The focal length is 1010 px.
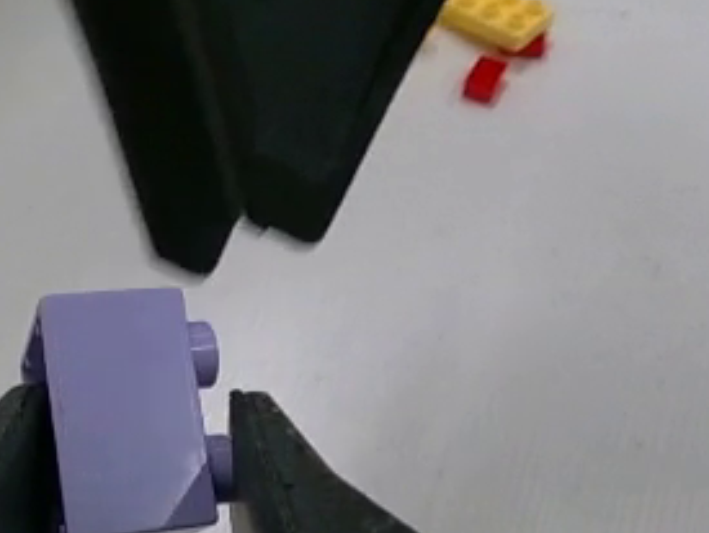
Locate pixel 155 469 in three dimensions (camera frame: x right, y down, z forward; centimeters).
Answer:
(-2.4, 2.5, 11.9)

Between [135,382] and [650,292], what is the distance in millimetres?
387

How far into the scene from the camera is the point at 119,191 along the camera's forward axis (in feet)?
1.60

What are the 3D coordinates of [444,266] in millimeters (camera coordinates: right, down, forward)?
(39, 0, 477)

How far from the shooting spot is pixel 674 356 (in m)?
0.46

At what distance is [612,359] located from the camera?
0.46m

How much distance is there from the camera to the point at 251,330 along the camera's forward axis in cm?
44.5

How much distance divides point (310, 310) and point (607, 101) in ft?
0.67

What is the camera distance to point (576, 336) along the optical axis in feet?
1.51

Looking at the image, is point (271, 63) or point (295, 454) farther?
point (271, 63)

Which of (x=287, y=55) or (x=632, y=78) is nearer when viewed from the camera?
(x=287, y=55)

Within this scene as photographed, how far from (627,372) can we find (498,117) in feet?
0.51

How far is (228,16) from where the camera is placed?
0.15 meters

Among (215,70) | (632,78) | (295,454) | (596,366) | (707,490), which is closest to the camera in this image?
(295,454)

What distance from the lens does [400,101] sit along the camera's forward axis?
1.773ft

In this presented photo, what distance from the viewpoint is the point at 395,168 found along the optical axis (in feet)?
1.68

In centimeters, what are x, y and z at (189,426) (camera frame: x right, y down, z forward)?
(-2.1, 2.0, 12.3)

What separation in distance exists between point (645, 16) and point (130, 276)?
0.33m

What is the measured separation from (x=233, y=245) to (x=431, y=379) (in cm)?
11.1

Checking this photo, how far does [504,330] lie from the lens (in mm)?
458

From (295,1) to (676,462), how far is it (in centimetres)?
32.9

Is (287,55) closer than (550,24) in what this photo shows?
Yes

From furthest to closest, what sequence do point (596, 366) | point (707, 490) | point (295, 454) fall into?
point (596, 366) > point (707, 490) > point (295, 454)
